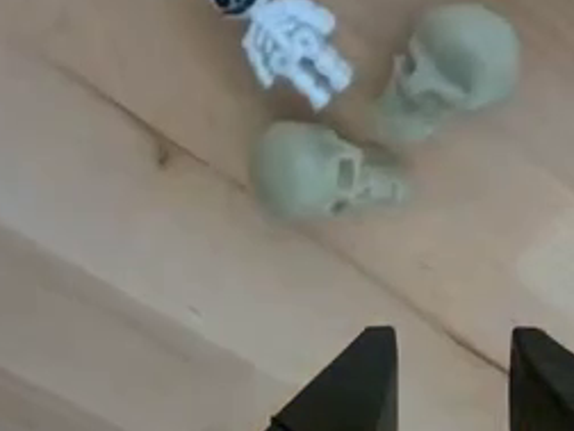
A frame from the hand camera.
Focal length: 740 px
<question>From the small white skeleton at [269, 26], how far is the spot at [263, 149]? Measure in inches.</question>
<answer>About 1.1 inches, straight-line.</answer>
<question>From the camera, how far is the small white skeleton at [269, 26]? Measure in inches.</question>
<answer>Looks like 5.9 inches.</answer>
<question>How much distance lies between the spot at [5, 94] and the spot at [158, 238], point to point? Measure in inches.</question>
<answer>1.8 inches</answer>
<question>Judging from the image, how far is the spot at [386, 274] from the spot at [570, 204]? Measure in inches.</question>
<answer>That's roughly 1.9 inches.</answer>
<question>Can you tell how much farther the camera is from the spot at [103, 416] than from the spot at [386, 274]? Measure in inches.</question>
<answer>I'd say 1.5 inches.</answer>
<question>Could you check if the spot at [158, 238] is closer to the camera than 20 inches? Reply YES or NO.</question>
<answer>YES.</answer>
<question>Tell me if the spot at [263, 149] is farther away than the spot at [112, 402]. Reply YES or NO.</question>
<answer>NO.</answer>
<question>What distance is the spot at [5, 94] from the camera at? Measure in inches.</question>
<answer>I'd say 7.1 inches.</answer>
